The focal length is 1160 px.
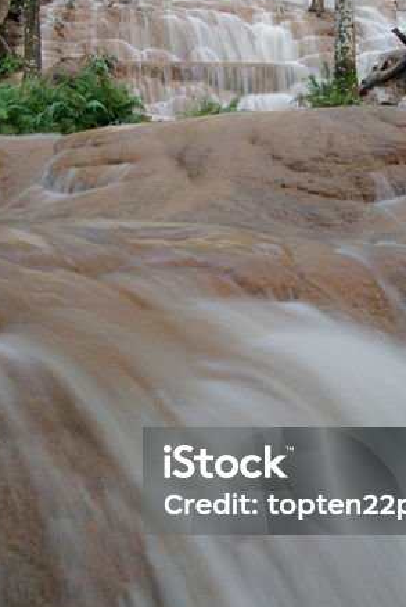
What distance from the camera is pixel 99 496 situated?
315cm

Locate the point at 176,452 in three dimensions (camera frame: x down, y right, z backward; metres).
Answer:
(0.43, -0.07, -3.36)

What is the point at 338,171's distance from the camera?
659 centimetres

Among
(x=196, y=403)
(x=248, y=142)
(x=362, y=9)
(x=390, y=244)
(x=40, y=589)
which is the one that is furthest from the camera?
(x=362, y=9)

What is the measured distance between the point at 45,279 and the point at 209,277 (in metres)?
0.75

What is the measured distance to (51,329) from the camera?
376cm

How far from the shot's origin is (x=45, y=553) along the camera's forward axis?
2.99m

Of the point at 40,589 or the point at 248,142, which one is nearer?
the point at 40,589

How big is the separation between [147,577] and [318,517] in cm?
58

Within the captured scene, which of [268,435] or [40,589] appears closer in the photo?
[40,589]

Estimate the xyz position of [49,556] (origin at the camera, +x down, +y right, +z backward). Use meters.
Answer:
(0.64, -0.39, -2.99)

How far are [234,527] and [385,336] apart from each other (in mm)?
1764

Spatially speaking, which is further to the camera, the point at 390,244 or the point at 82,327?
the point at 390,244

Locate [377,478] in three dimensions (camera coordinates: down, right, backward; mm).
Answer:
(556, 556, -3707)

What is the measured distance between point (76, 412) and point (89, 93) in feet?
29.3

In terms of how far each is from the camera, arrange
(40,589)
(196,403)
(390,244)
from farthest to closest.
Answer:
(390,244), (196,403), (40,589)

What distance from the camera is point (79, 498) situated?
3128 mm

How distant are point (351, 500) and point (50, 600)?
1.01 m

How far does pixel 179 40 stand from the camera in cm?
1652

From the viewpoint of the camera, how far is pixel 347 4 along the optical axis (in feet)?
40.5

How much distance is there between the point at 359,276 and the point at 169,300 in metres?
0.97

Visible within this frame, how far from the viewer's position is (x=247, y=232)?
211 inches

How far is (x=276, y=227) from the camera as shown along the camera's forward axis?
6.09m
